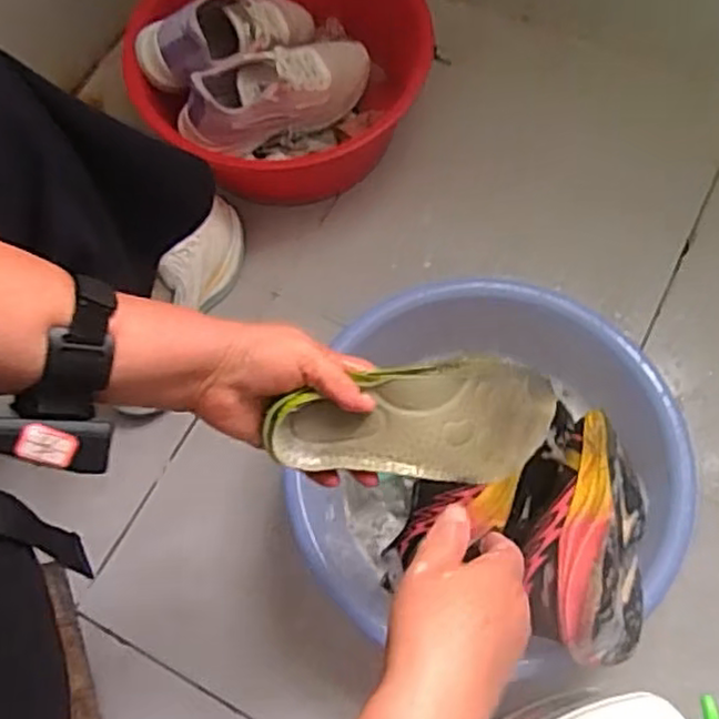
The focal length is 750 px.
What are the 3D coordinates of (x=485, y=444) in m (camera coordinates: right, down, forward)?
(0.087, 0.058, 0.519)

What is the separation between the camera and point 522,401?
0.54 metres

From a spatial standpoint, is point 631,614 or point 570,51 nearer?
point 631,614

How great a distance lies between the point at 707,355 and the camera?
0.83m

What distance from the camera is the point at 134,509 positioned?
78.7cm

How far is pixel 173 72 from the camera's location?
84.1 cm

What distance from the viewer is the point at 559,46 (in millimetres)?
1026

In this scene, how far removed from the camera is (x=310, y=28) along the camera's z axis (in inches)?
38.04

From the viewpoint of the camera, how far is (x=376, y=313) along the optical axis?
2.491ft

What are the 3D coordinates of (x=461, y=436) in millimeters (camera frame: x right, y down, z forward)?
(67, 51, 497)

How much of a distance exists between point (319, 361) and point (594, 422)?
32.5cm

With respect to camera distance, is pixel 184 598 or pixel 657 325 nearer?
pixel 184 598

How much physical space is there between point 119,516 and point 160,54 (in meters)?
0.51

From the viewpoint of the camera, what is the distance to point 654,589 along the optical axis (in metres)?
0.62

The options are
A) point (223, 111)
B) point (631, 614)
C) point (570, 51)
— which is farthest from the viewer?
point (570, 51)

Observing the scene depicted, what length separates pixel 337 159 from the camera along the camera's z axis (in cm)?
81.0

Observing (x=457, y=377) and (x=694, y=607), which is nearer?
(x=457, y=377)

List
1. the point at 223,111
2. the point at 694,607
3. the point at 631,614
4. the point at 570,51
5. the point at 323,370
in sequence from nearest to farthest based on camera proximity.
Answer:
the point at 323,370, the point at 631,614, the point at 694,607, the point at 223,111, the point at 570,51

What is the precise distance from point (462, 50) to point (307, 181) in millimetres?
381

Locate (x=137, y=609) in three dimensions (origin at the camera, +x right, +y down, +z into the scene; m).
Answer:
(-0.223, 0.251, 0.755)

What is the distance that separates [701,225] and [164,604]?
2.405ft

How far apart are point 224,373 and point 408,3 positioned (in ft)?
2.12

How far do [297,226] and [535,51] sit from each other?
0.43 metres
